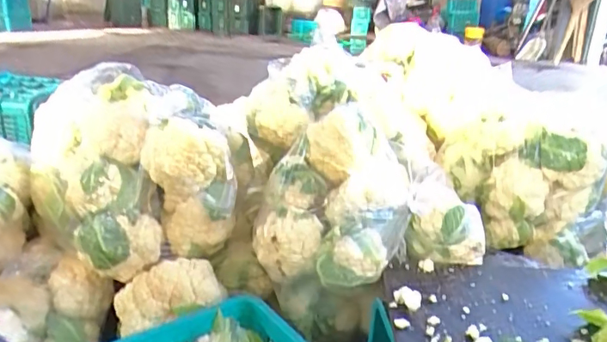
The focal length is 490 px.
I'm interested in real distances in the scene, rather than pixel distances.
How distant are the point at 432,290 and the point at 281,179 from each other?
0.352m

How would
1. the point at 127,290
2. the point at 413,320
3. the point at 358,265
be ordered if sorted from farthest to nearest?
1. the point at 127,290
2. the point at 358,265
3. the point at 413,320

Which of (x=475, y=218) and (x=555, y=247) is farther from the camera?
(x=555, y=247)

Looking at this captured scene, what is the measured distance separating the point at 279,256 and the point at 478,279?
0.359 meters

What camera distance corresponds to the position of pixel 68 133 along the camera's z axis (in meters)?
1.000

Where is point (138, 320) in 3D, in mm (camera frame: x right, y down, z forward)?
(-312, 284, 934)

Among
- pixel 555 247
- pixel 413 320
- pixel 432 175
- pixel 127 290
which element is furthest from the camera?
pixel 555 247

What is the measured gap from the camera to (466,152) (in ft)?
4.371

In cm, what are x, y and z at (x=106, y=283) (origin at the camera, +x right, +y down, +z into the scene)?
(-42.2, 24.0, 105.6)

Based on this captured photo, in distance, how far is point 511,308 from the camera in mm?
810

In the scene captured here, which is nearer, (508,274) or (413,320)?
(413,320)

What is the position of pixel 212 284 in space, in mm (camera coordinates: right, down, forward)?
(-180, 226, 980)

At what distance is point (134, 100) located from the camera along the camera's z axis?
100.8cm

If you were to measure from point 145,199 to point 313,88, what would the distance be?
0.437m

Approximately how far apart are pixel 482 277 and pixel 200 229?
0.543 meters

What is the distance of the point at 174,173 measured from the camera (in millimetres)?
965

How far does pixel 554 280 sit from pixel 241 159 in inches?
26.82

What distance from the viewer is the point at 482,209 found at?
1.247 m

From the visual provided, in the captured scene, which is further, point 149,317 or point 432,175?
point 432,175

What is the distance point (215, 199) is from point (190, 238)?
0.333 feet

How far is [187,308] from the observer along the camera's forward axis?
91.2 centimetres

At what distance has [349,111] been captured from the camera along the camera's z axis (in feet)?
3.245

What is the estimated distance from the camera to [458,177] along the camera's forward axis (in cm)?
131.8
